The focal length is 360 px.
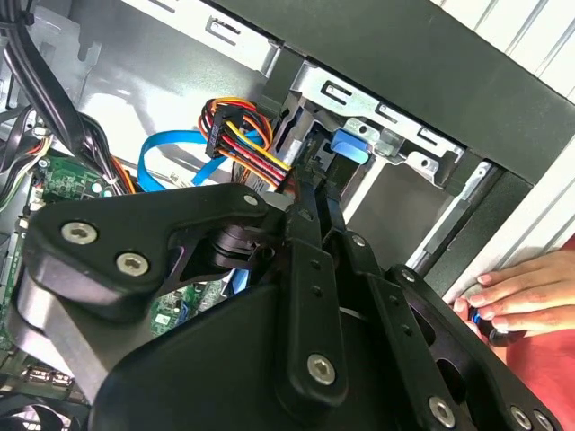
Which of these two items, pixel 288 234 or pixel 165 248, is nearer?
pixel 165 248

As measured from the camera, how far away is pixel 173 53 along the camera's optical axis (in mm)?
276

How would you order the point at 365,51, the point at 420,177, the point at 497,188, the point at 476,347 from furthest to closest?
the point at 420,177 > the point at 497,188 > the point at 365,51 > the point at 476,347

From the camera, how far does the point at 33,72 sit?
158 millimetres

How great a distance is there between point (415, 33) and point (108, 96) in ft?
0.814

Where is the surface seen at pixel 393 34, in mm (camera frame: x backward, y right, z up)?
(-127, 39, 64)

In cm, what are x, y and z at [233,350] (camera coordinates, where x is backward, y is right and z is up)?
(-6.9, -1.0, -2.7)

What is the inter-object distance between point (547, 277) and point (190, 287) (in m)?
0.383

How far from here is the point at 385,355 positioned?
0.080 metres

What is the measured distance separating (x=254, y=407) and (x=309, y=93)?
0.365ft

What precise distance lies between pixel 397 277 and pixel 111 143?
272mm

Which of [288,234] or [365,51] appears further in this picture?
[365,51]

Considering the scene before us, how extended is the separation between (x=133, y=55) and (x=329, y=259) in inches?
10.05

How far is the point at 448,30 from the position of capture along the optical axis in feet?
0.422

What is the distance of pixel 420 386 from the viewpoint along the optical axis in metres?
0.071

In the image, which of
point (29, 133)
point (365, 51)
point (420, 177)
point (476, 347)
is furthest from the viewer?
point (29, 133)

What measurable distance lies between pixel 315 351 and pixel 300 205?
0.065 metres

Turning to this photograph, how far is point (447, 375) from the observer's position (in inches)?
3.91

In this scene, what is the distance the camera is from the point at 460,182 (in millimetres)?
162

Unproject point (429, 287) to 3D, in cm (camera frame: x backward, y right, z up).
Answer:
(-12.1, 4.9, -2.6)

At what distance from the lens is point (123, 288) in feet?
0.218

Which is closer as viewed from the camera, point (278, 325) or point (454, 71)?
point (278, 325)

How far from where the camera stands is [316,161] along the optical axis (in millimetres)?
168
